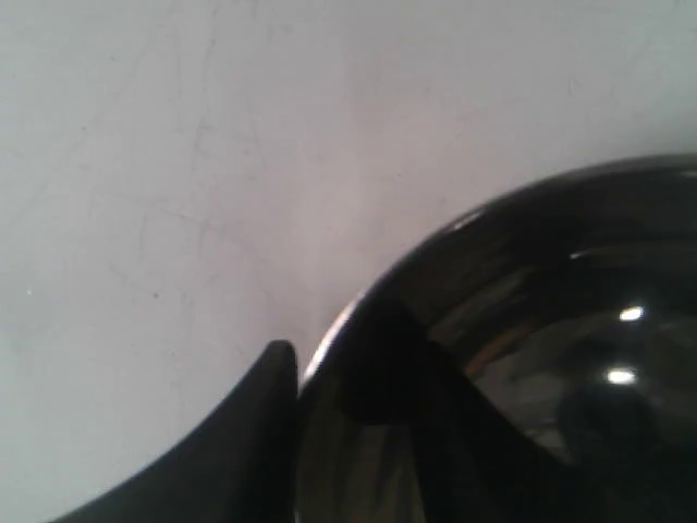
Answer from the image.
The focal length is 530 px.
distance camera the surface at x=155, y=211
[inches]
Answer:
Looks like 4.9 inches.
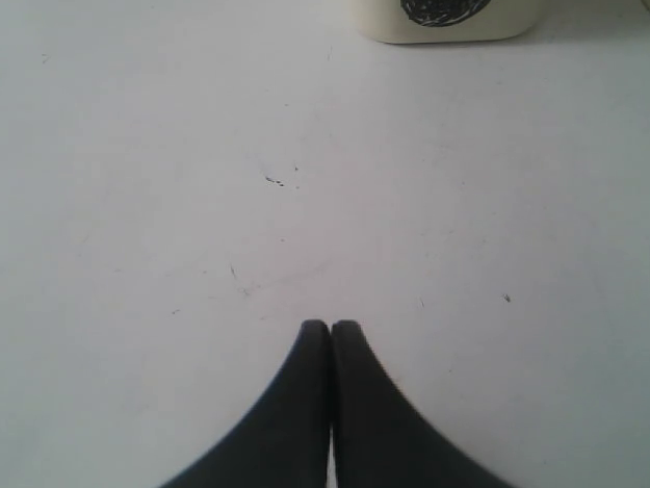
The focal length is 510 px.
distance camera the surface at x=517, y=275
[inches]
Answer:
Looks like 10.1 inches.
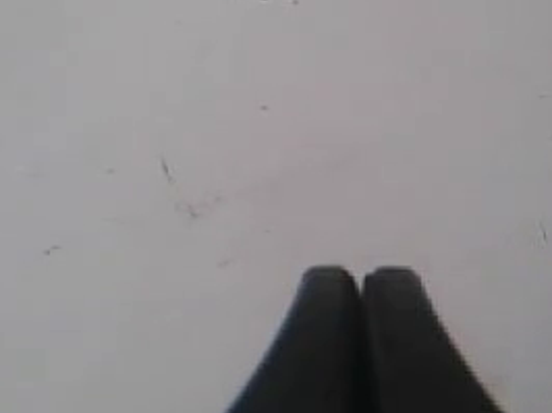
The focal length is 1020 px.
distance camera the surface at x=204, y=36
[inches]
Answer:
Looks like 11.7 inches.
